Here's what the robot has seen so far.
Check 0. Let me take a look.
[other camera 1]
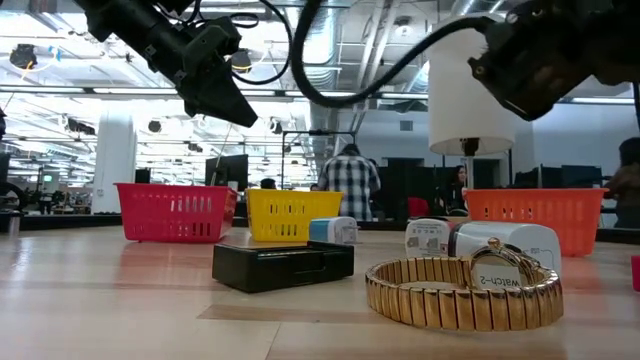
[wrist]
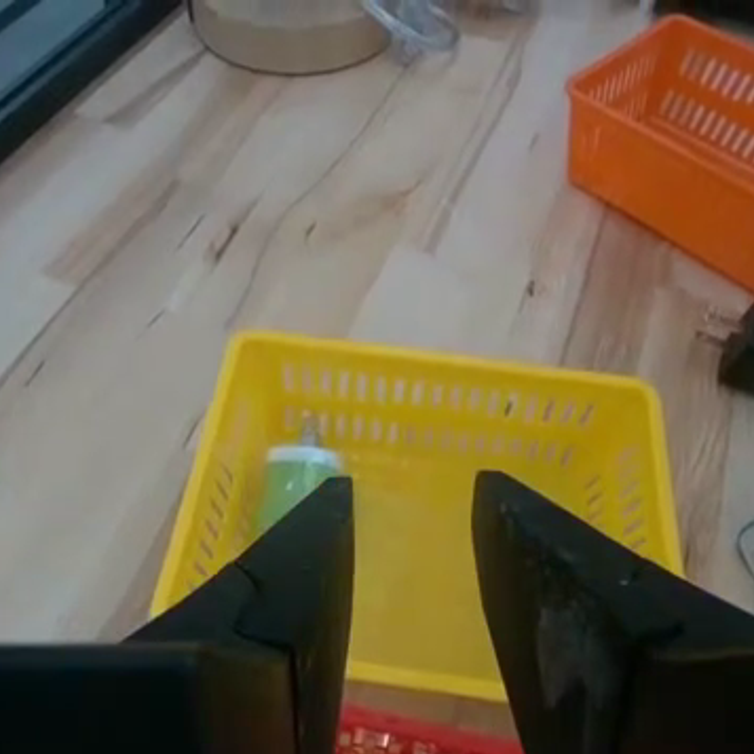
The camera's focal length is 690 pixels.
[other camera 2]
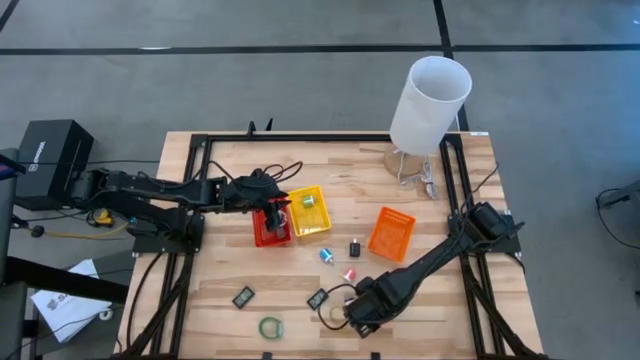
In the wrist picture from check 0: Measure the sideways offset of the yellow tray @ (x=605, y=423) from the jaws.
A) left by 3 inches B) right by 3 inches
B)
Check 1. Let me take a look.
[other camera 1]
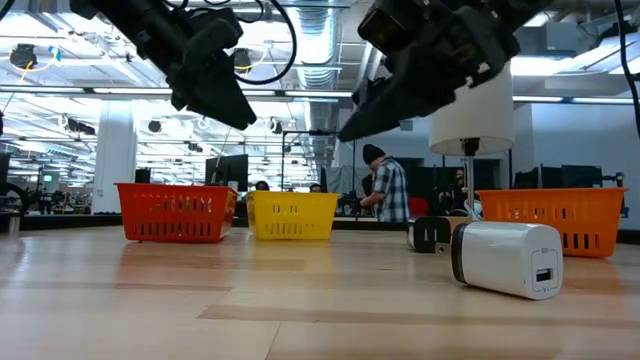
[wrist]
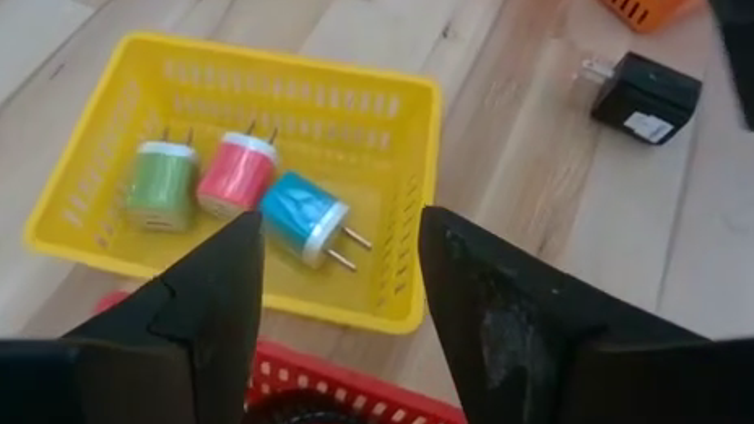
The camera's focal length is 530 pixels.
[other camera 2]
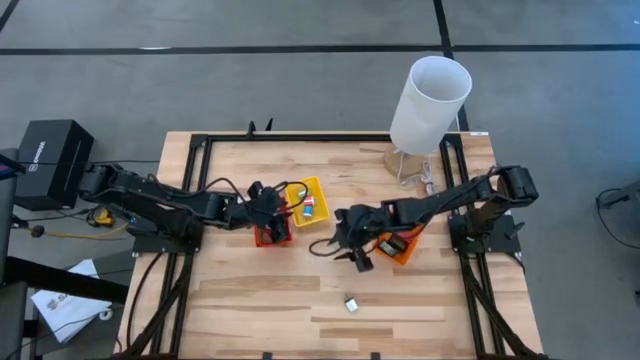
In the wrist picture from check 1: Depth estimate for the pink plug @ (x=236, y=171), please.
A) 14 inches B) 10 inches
B)
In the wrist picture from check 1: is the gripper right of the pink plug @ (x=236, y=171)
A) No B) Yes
B)
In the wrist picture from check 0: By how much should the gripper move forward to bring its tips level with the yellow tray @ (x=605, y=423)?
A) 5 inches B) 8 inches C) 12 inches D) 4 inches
A)
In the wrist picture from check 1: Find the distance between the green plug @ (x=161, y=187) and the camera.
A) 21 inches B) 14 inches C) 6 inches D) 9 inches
D)
